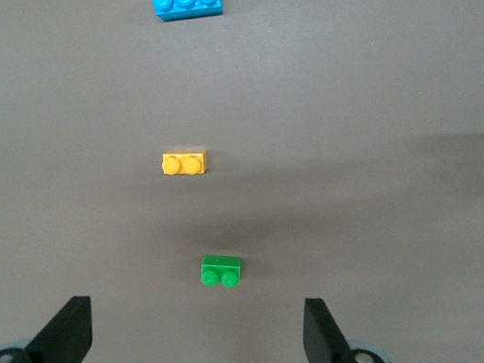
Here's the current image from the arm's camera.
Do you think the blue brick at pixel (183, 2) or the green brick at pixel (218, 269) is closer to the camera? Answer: the blue brick
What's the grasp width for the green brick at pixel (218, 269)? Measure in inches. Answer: 1.7 in
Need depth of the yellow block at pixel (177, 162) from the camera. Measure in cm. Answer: 54.3 cm
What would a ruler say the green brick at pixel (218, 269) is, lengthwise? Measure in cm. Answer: 6.3 cm
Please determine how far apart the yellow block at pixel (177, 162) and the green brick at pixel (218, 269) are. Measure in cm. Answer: 18.5 cm
